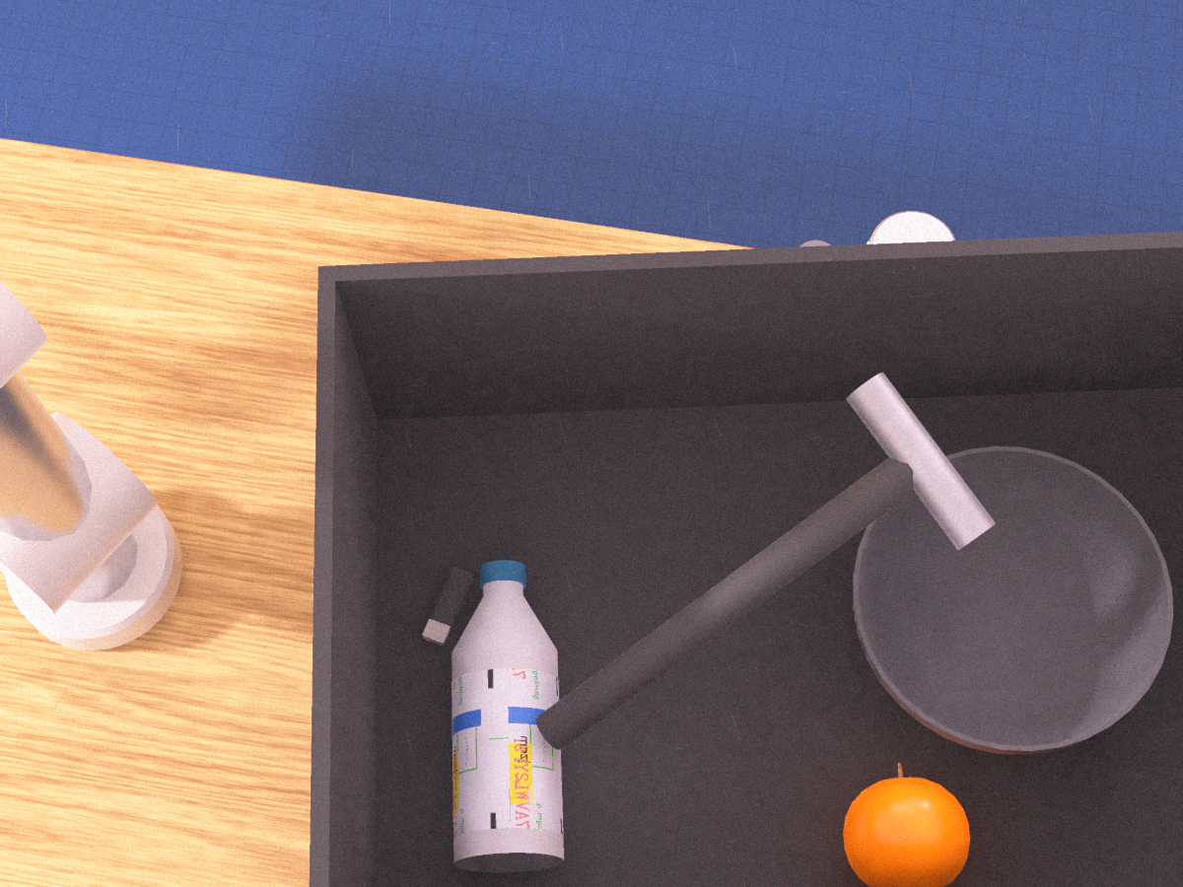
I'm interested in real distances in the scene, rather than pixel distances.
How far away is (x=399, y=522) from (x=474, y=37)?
3.236ft

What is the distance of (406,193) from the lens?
7.110 ft

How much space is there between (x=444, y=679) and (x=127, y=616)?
0.210 meters

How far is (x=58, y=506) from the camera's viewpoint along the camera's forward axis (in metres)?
1.199

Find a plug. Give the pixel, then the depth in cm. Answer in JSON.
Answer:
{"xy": [448, 605], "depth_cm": 135.2}

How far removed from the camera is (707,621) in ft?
4.012

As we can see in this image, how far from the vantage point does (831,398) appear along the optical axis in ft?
4.624

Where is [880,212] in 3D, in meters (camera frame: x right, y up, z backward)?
(0.305, 0.244, -2.150)

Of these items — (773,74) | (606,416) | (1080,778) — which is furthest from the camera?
(773,74)

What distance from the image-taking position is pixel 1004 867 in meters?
1.294

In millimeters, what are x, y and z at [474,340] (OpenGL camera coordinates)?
(-74, 66, -1299)

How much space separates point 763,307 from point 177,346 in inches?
17.11

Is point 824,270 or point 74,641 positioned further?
point 74,641

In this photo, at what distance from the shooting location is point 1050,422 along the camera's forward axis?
4.612 feet

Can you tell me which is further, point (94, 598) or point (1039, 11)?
point (1039, 11)

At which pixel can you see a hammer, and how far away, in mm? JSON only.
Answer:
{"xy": [788, 558], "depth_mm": 1207}

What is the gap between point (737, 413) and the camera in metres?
1.412

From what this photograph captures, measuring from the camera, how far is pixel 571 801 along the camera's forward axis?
131.4 cm

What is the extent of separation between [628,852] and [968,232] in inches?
40.82
